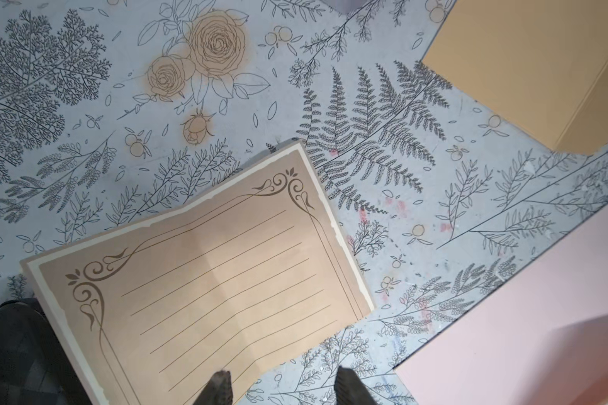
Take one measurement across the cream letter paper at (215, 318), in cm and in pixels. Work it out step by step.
Physical span ≈ 13.4 cm
Edges: (165, 213), (248, 387)
Span in pixels = sqrt((248 - 165)^2 + (387 - 213)^2) = 193 px
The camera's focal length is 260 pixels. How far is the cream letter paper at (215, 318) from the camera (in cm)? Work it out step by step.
Distance from the camera = focal length * physical span / span in pixels = 260 * 13.4 / 193 = 18.1 cm
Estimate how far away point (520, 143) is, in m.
0.184
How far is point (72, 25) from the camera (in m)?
0.183
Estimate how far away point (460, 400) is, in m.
0.195
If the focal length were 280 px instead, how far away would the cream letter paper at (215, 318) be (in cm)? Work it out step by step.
Distance from the camera = focal length * physical span / span in pixels = 280 * 13.4 / 193 = 19.4 cm
